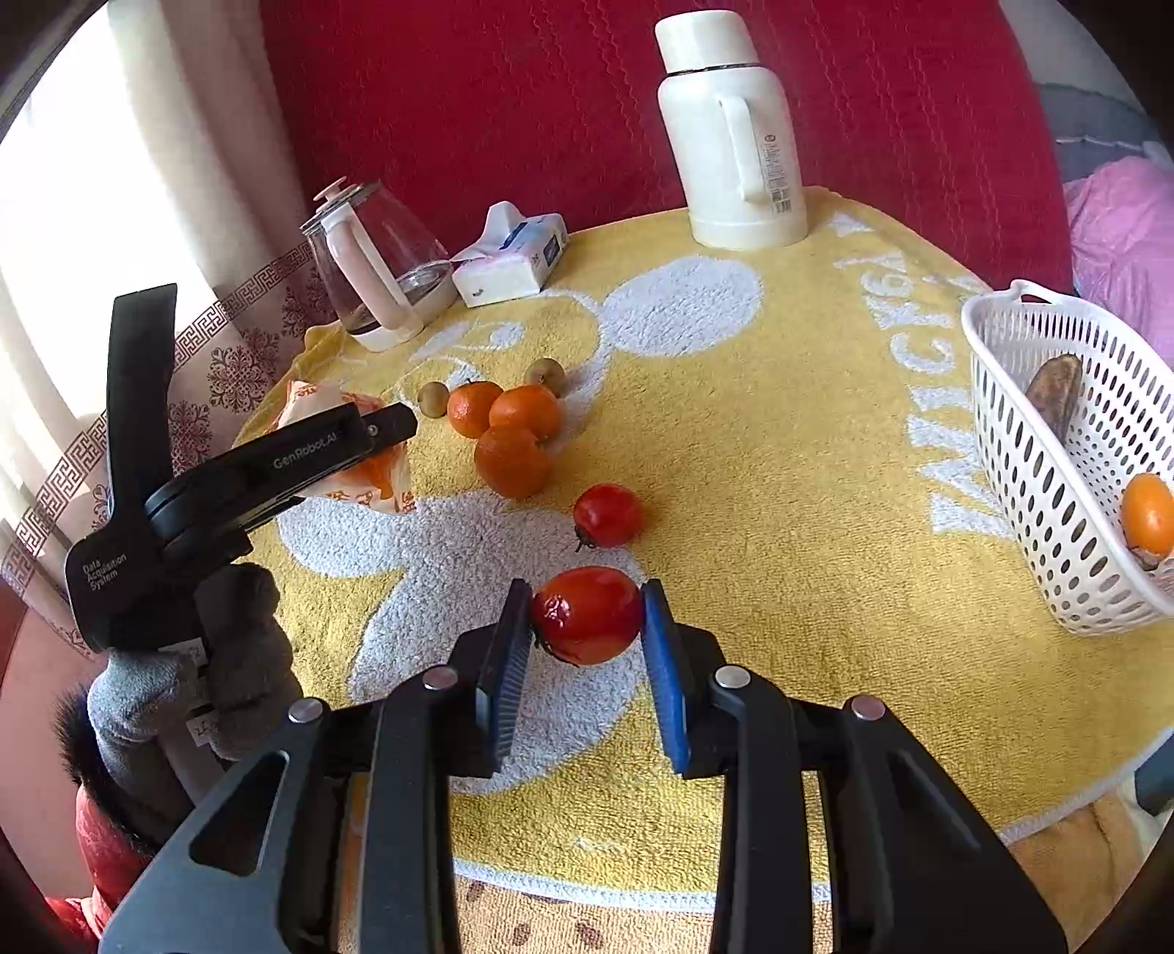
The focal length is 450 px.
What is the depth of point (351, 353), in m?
0.51
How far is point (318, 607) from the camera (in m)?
0.23
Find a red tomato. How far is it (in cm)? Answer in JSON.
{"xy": [588, 615], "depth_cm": 11.2}
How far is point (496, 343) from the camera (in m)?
0.35
